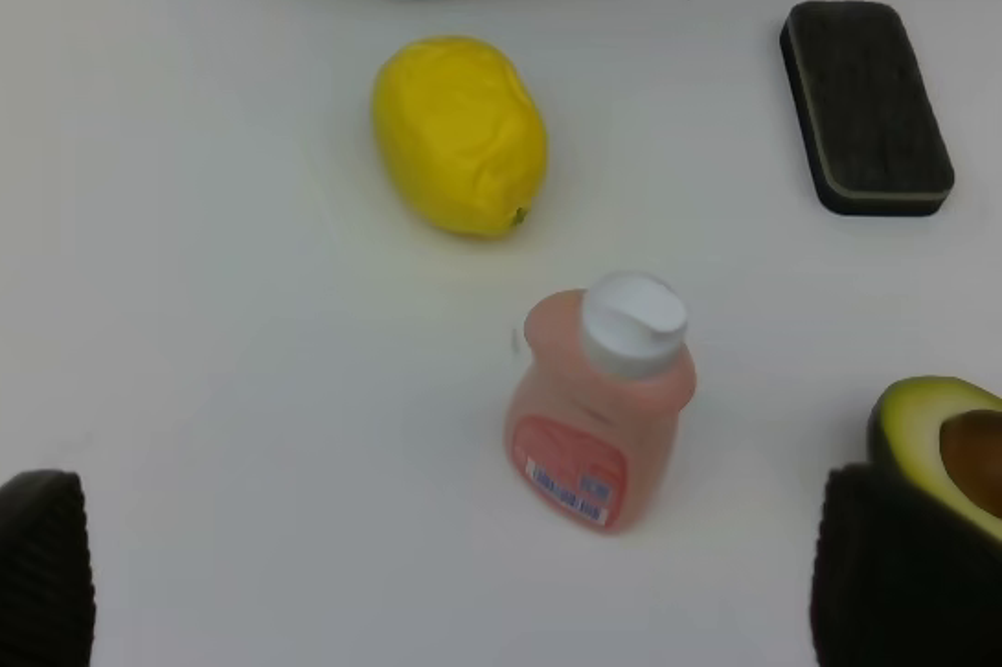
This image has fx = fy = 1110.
Is the eraser's width bigger than 10 cm? Answer yes or no.
No.
Find the distance between the pink bottle and the camera.
In camera coordinates, the pink bottle has a depth of 33.2 cm.
